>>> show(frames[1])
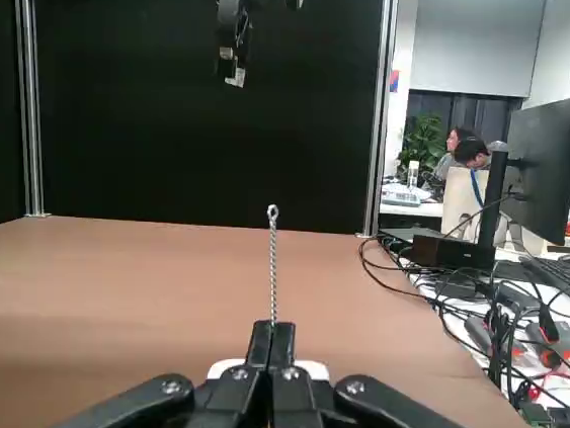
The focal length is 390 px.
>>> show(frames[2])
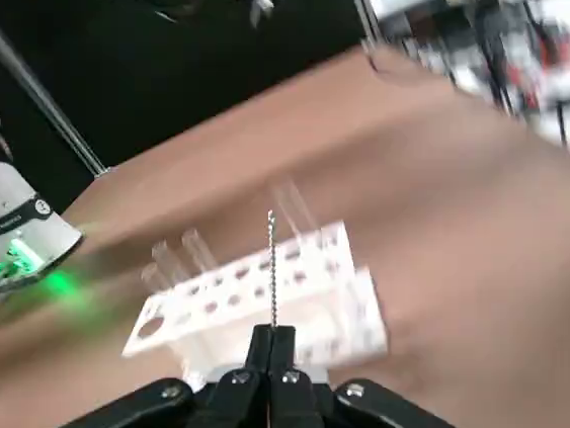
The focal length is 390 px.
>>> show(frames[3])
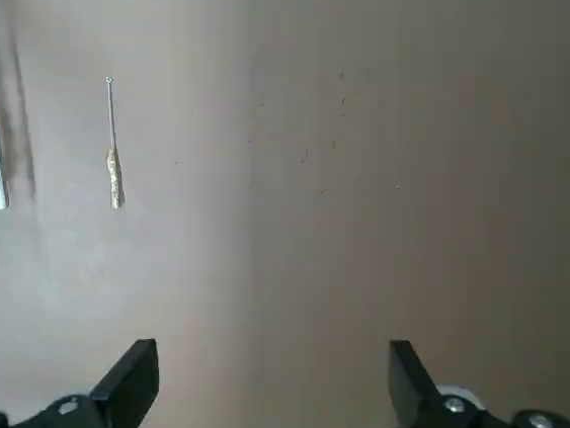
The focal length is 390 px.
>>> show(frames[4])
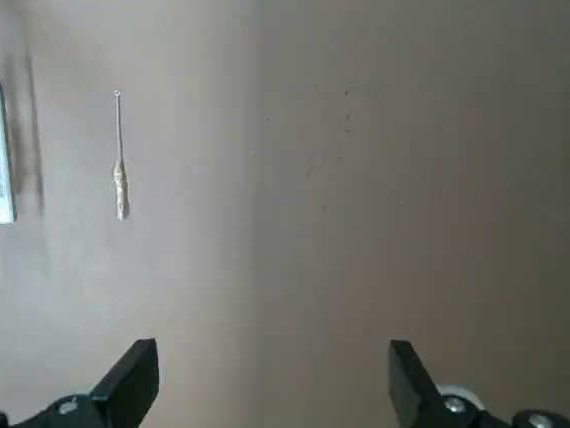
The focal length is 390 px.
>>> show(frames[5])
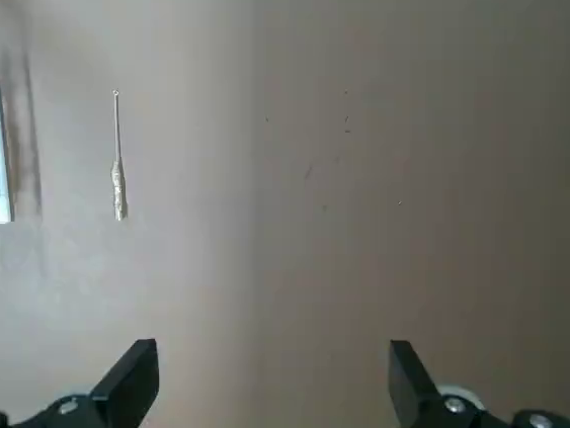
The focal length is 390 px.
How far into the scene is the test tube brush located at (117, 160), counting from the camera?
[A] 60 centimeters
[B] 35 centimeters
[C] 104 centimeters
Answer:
[A]
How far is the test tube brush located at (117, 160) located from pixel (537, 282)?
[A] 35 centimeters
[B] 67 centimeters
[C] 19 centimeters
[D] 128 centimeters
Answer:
[B]
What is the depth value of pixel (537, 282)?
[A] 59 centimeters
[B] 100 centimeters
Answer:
[A]
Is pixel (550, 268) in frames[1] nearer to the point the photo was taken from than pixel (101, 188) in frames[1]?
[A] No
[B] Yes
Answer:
[B]
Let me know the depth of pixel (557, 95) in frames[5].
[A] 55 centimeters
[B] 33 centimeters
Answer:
[A]
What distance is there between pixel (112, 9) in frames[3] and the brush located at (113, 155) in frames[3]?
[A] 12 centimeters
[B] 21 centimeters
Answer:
[B]
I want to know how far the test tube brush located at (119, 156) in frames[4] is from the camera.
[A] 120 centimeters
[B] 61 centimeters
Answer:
[B]
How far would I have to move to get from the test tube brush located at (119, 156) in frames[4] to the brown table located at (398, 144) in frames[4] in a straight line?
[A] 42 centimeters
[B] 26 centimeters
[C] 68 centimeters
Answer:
[A]
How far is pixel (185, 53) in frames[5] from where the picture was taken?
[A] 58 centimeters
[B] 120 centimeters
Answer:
[A]
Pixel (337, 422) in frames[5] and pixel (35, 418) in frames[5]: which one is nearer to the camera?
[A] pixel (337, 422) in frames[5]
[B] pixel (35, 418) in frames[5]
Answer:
[B]
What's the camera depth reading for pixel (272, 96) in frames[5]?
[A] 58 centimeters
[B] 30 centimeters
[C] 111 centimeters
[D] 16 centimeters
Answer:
[A]
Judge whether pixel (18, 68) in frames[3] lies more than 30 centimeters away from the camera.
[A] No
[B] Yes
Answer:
[B]
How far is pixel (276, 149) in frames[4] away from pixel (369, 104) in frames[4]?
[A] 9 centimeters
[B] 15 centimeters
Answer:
[B]
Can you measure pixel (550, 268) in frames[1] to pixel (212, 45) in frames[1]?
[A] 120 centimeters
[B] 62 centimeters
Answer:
[A]
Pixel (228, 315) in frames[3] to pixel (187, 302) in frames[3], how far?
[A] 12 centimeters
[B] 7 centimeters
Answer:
[B]
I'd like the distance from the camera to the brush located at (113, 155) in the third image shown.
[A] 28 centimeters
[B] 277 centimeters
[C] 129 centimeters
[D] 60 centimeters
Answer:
[D]
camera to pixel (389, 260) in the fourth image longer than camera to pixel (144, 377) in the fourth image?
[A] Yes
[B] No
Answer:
[A]
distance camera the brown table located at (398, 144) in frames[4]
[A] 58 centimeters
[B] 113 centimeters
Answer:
[A]
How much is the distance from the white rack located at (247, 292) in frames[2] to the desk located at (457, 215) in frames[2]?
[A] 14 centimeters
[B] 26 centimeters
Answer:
[B]
